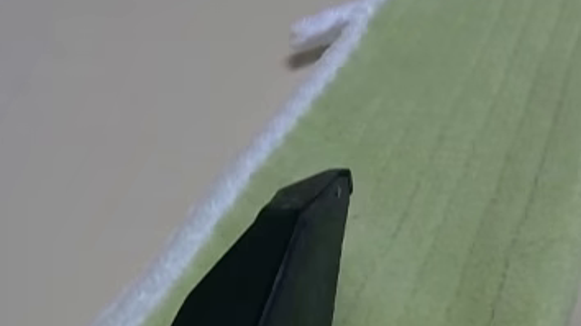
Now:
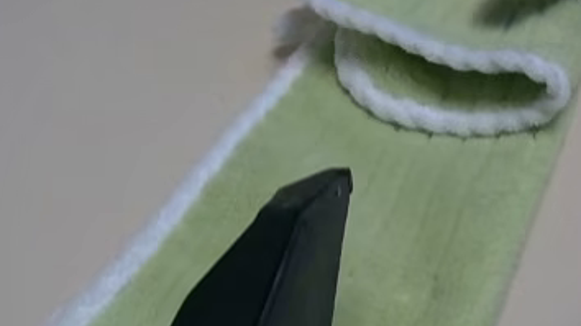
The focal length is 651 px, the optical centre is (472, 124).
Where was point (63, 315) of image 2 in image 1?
out of view
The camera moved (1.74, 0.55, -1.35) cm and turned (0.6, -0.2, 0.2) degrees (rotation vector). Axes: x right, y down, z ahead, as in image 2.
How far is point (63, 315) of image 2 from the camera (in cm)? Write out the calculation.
Match in image 1: out of view, so can't triangulate
Depth by eye ~ 19.7 cm
